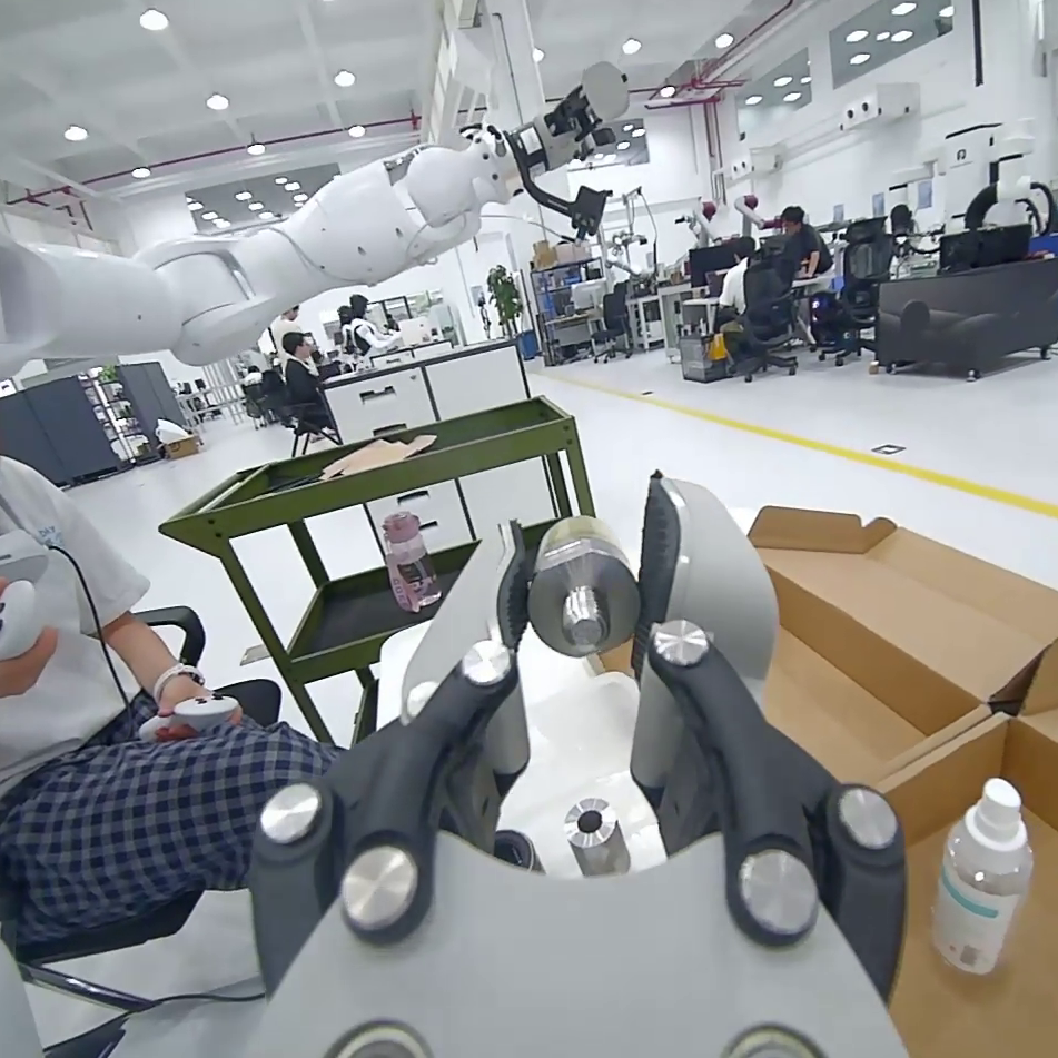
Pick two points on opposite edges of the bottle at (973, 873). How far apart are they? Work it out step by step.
Real size ≈ 3.9 cm
Opposite edges: (941, 866), (1029, 885)
Size in pixels = √((1029 - 941)² + (885 - 866)²) = 90 px
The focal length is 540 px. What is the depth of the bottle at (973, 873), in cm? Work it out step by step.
Depth = focal length · real size / size in pixels = 540 · 3.9 / 90 = 23.4 cm
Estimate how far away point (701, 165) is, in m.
6.28
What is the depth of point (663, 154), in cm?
618.2
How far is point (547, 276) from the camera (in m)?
6.08
